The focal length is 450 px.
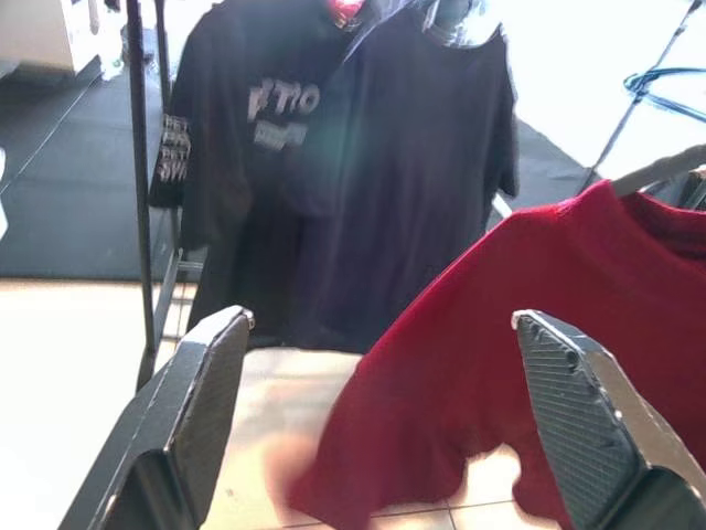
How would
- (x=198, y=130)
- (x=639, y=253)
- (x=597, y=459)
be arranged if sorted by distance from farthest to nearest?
1. (x=198, y=130)
2. (x=639, y=253)
3. (x=597, y=459)

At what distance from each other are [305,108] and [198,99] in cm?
13.1

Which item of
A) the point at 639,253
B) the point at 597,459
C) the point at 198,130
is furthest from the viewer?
the point at 198,130

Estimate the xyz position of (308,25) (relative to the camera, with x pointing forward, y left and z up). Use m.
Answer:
(0.526, 0.059, 0.277)

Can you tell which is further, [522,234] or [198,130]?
[198,130]

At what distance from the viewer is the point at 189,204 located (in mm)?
566

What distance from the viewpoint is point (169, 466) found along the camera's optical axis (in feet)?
0.223

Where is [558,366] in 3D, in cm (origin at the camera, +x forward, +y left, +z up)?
(9.2, -4.1, -2.2)

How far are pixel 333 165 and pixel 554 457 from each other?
1.751 feet

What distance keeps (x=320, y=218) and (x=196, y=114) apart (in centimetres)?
20.7

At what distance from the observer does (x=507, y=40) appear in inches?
24.87

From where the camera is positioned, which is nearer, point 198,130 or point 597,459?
point 597,459

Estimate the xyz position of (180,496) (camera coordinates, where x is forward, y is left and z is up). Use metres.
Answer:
(0.072, 0.029, -0.038)

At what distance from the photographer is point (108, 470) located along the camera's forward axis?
2.53 inches

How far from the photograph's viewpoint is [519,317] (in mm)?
114

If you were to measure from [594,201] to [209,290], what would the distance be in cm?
58.9

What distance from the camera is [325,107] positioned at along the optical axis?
0.569 metres

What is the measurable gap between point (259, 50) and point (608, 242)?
17.84 inches

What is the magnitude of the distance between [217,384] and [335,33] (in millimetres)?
543

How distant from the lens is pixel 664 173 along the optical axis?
0.201 m

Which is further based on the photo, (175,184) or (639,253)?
(175,184)

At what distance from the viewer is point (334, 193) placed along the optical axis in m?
0.610

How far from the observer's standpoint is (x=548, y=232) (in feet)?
0.734
